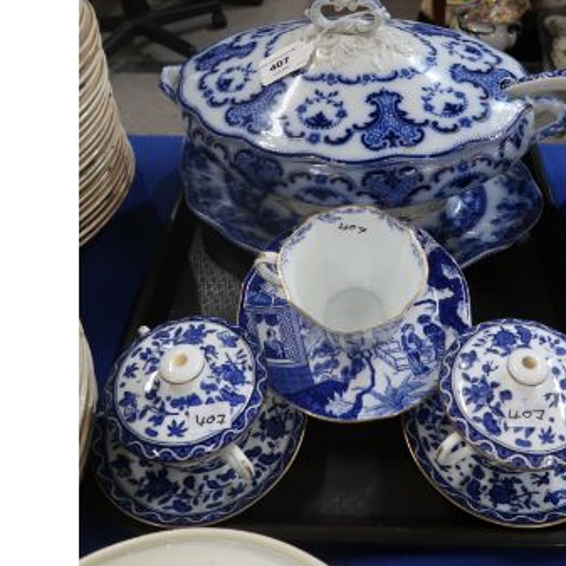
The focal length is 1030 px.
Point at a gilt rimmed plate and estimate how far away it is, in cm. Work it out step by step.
Location: (368, 365)
Edge pixels: (267, 361), (467, 326)
Size in pixels = sqrt((467 - 267)^2 + (361 - 326)^2) = 203 px
Physical size: about 13.5 cm
Distance from the camera = focal length * physical size / size in pixels = 1030 * 13.5 / 203 = 68.5 cm
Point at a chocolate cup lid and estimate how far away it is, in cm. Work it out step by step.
Location: (185, 390)
Edge pixels: (108, 429), (259, 351)
Size in pixels = sqrt((259 - 108)^2 + (429 - 351)^2) = 170 px
Physical size: about 10.5 cm
Distance from the camera = focal length * physical size / size in pixels = 1030 * 10.5 / 170 = 63.6 cm
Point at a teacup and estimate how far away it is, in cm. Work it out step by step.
Location: (350, 272)
Edge pixels: (254, 264), (427, 281)
Size in pixels = sqrt((427 - 254)^2 + (281 - 264)^2) = 174 px
Physical size: about 12.2 cm
Distance from the camera = focal length * physical size / size in pixels = 1030 * 12.2 / 174 = 72.2 cm
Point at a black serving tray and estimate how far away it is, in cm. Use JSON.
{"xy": [378, 450], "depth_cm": 70.4}
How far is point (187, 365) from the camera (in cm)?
63.3
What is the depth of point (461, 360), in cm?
64.8
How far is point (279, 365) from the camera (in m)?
0.686
